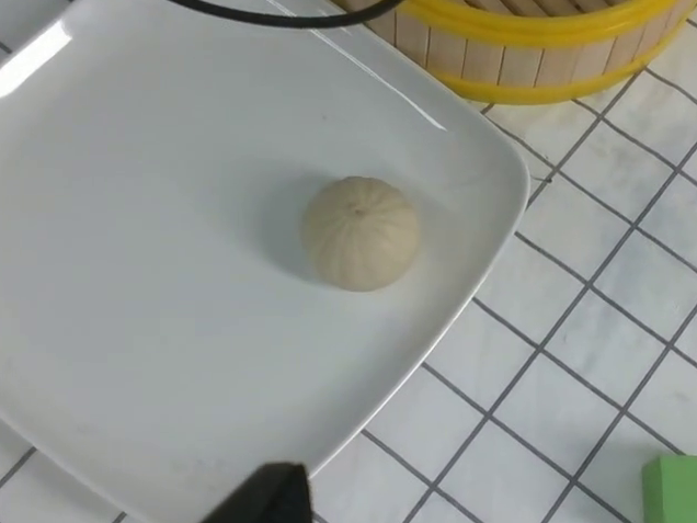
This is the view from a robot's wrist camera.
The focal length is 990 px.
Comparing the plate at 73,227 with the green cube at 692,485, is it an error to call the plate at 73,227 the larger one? No.
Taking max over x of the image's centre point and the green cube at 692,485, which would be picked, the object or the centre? The object.
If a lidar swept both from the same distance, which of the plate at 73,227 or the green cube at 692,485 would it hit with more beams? The plate.
